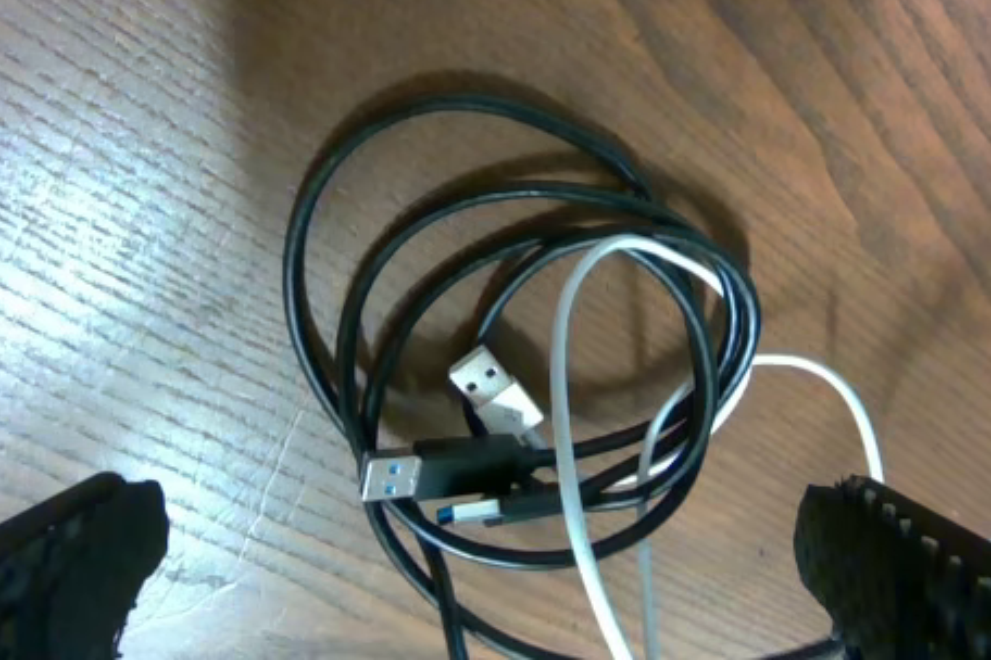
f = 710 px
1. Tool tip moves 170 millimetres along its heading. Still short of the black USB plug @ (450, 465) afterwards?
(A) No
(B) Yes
(A) No
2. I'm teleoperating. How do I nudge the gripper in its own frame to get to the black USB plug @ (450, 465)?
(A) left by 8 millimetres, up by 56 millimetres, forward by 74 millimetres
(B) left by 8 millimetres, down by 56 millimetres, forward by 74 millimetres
(B) left by 8 millimetres, down by 56 millimetres, forward by 74 millimetres
